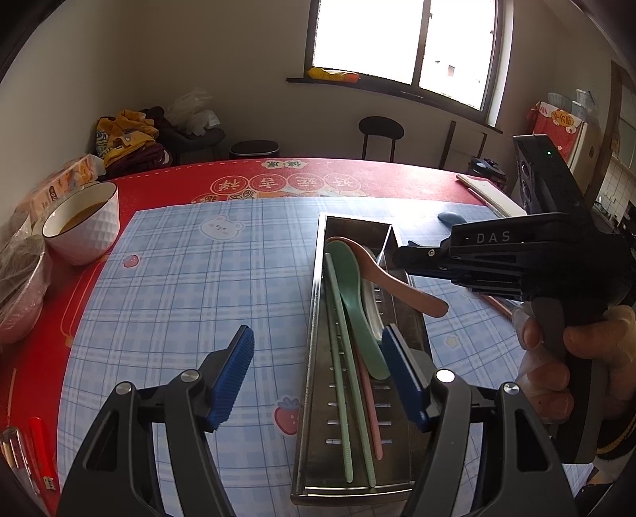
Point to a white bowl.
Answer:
(83, 223)

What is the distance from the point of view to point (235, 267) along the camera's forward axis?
0.269 metres

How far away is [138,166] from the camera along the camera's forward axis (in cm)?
54.3

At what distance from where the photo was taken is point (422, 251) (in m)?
0.164

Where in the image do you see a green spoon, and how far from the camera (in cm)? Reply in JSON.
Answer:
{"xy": [349, 286], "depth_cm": 23.3}

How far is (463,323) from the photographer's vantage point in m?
0.234

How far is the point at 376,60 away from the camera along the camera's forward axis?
101.0 centimetres

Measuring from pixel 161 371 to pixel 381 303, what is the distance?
0.225 m

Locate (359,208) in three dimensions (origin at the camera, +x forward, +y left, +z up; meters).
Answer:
(0.389, -0.071, 0.091)

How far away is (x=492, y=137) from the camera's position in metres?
1.277

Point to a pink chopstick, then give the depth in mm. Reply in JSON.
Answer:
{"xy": [371, 402], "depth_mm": 168}

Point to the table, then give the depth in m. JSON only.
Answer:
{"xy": [357, 175], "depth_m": 0.501}

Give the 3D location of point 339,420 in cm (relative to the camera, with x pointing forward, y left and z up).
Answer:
(15.9, -1.8, -11.9)

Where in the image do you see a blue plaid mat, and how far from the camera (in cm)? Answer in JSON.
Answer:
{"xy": [190, 286], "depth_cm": 24.0}

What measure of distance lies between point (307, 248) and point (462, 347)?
21.6 cm

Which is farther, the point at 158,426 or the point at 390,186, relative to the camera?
the point at 390,186

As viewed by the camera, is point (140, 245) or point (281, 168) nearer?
point (140, 245)

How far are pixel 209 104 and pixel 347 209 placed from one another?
901 mm

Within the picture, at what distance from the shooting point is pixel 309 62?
92.3 centimetres

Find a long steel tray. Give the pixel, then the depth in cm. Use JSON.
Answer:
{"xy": [313, 358], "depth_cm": 15.7}

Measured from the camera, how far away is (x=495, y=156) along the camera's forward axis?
1384 millimetres

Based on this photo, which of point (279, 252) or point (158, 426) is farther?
point (279, 252)

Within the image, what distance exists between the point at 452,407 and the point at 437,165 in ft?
5.552
